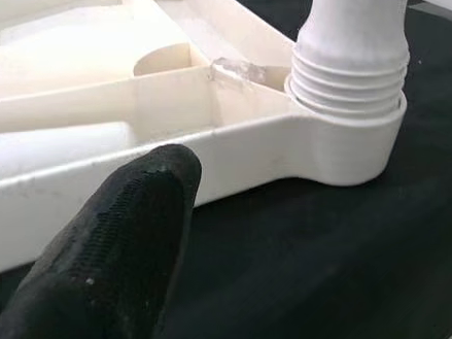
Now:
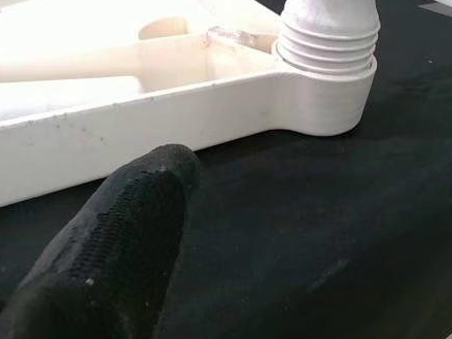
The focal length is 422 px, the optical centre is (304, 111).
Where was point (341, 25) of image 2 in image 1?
[366, 59]
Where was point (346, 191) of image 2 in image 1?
[370, 257]
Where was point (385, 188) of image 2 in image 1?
[417, 252]
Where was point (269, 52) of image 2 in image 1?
[281, 89]
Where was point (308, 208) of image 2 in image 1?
[325, 282]
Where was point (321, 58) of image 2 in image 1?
[342, 98]
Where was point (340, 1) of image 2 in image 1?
[365, 33]
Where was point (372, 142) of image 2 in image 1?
[400, 191]
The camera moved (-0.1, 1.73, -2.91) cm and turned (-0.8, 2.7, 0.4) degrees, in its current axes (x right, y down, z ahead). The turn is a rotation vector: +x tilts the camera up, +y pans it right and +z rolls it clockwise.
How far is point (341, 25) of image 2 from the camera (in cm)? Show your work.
Same point in image 1: (366, 59)
Lens distortion: small
Without the rotation = (366, 59) rotated by (0.8, -2.7, -0.4) degrees = (346, 53)
Shift in y = 53 - 25 = 28 px
Pixels from centre = 53 - 111 = -58 px
Depth = (focal length * move down - pixels from centre * move ahead) / shift = (422 * 1.73 - (-58) * (-2.91)) / 28 = (730.06 - 168.78) / 28 = 561.28 / 28 = 20.0 cm
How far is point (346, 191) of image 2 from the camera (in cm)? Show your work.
Same point in image 1: (370, 257)
Lens distortion: small
Without the rotation = (370, 257) rotated by (0.8, -2.7, -0.4) degrees = (350, 249)
Shift in y = 249 - 191 = 58 px
Pixels from centre = 249 - 111 = 138 px
Depth = (focal length * move down - pixels from centre * move ahead) / shift = (422 * 1.73 - 138 * (-2.91)) / 58 = (730.06 - (-401.58)) / 58 = 1131.64 / 58 = 19.5 cm
